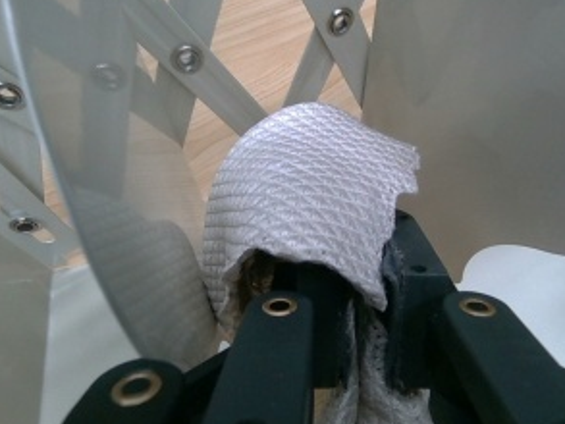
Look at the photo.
Operator: The surface at <282, 53> closer than the surface at <560, 272>? (Y/N)
Robot: N
Operator: Estimate the camera's range to the surface at <348, 43>. Answer in m. No need to be exact. Tell me briefly.
Robot: 0.13 metres or so.
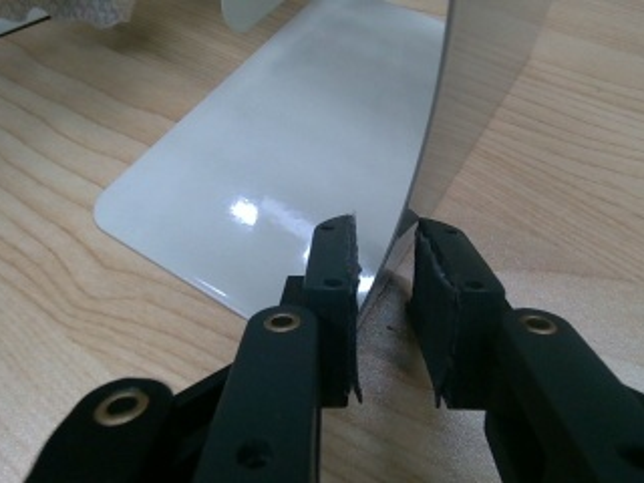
Operator: The surface at <316, 113> closer than the surface at <204, 256>? (Y/N)
Robot: N
Operator: Estimate the camera's range to the surface at <614, 234>. Answer in m. No need to be exact. Tell me briefly.
Robot: 0.12 metres or so.
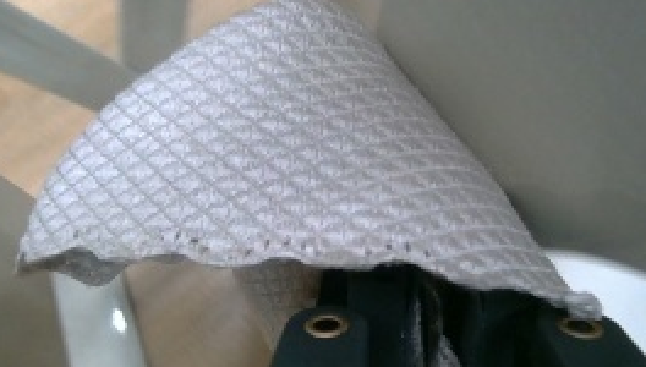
Operator: Estimate the camera's range to the surface at <223, 150>. Answer in m. No need to be exact. Tell me briefly.
Robot: 0.08 metres or so.
